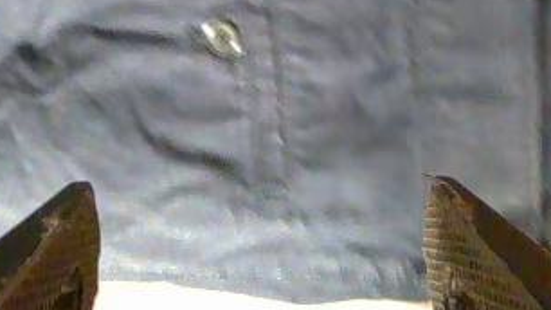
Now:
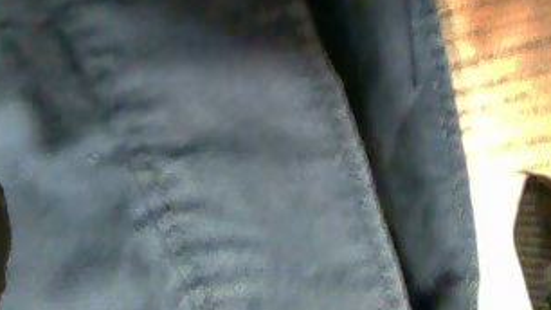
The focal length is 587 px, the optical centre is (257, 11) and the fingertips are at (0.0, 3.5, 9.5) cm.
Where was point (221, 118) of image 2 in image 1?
[473, 79]
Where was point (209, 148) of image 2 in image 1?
[463, 95]
